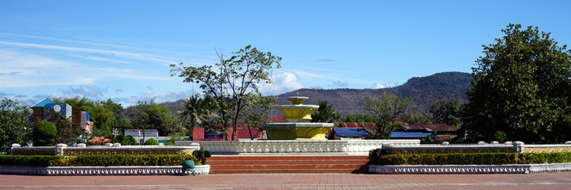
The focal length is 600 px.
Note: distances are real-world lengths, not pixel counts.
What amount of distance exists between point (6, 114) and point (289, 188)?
126 feet

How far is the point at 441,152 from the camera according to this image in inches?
960

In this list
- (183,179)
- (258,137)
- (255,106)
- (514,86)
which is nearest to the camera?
(183,179)

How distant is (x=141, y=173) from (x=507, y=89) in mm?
21888

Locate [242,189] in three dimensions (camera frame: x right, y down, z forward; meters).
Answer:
(-1.30, 2.82, 17.87)

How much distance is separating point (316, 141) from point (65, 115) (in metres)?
47.1

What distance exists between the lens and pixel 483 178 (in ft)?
70.7

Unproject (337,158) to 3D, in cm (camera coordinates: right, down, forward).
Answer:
(226, 276, 2596)

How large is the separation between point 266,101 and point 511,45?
56.7 feet

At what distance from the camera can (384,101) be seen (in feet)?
162

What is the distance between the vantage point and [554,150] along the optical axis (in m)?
25.5

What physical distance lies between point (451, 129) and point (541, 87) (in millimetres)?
27143

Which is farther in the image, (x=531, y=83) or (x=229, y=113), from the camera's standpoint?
(x=229, y=113)

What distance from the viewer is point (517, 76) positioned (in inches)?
1370

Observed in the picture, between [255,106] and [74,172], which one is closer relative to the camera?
[74,172]

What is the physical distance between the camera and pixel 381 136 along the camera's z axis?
143ft

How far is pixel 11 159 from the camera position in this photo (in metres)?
27.2

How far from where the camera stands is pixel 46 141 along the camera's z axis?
4080 cm

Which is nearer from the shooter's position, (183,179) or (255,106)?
(183,179)

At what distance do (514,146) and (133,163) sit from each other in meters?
15.8

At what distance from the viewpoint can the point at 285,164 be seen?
25.7 meters

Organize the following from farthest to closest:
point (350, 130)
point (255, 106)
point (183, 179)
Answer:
1. point (350, 130)
2. point (255, 106)
3. point (183, 179)

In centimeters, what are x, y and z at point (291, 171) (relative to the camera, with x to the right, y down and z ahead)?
(24, 325, 2539)
